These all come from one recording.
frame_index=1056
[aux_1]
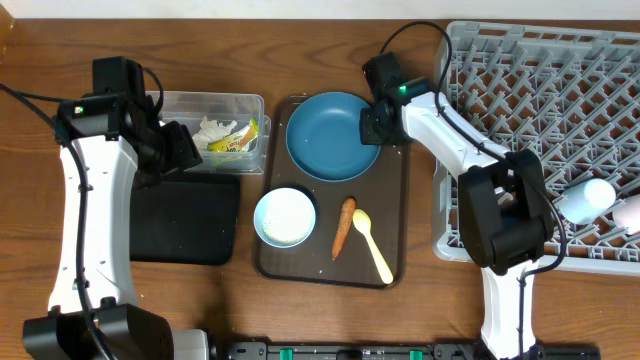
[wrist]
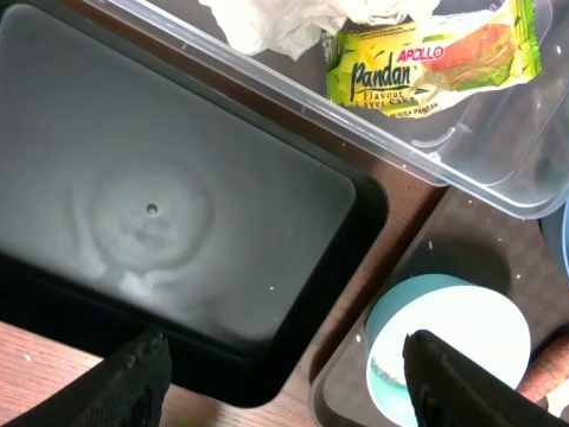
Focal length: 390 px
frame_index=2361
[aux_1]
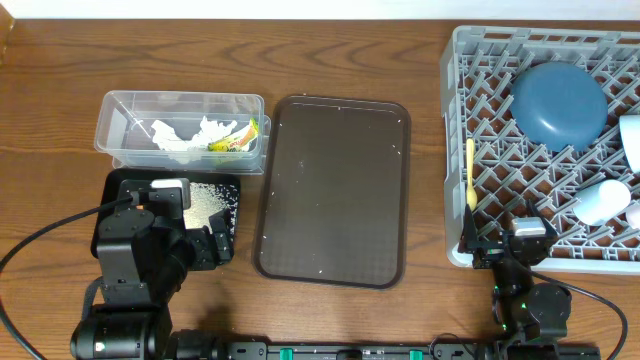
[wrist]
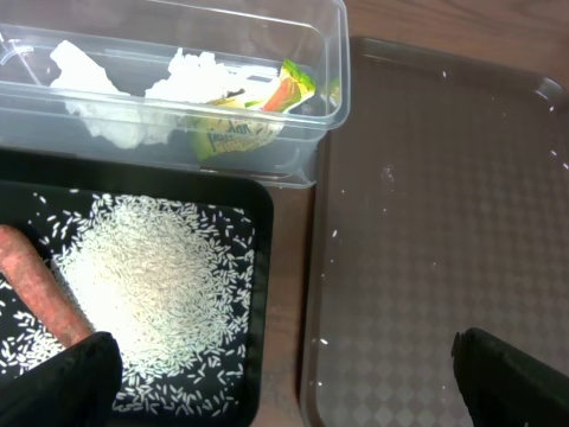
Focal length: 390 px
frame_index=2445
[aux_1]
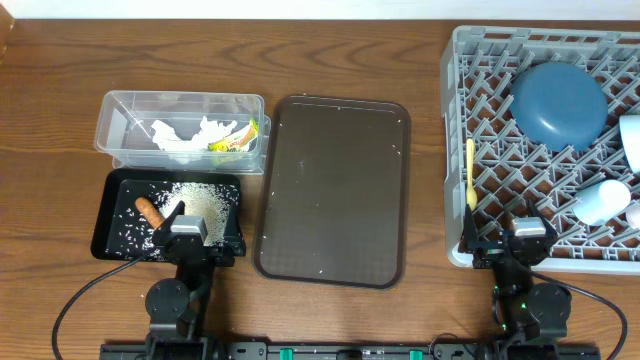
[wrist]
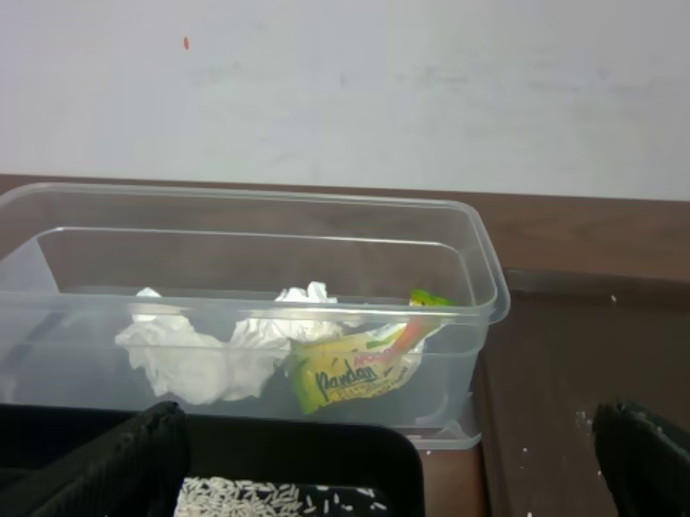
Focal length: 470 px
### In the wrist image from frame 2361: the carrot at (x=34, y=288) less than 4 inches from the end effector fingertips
no

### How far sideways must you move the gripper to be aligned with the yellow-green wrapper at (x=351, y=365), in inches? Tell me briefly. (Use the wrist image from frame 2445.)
About 0.8 inches to the left.

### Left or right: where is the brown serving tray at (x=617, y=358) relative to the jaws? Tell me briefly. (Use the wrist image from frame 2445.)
For the brown serving tray at (x=617, y=358), it's right.

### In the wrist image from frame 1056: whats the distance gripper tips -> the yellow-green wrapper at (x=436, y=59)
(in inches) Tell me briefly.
It measures 8.8 inches.

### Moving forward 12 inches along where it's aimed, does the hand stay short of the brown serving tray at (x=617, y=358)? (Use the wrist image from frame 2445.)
no

